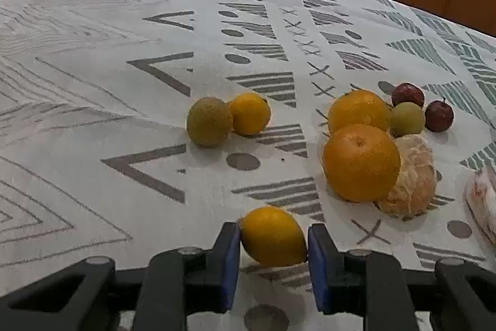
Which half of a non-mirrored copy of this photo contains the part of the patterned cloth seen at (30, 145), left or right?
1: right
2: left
2: left
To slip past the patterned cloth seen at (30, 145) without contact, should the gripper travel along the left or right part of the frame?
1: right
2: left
1: right
